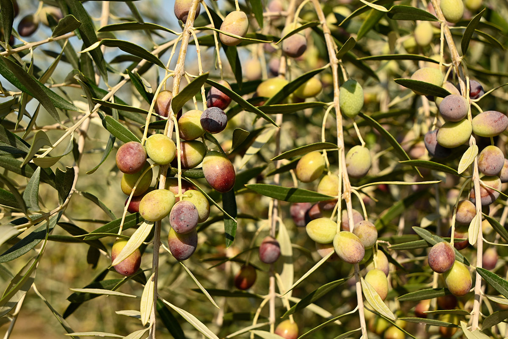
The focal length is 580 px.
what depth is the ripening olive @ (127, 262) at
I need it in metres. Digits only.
0.288

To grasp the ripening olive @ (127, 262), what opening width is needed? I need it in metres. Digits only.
0.015

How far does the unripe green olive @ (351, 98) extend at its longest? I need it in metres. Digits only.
0.022

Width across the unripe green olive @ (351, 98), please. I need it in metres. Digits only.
0.014

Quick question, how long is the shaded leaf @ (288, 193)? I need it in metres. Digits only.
0.052

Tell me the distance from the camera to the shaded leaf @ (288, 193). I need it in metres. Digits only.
0.345

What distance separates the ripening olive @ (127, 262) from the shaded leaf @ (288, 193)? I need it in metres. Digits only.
0.106

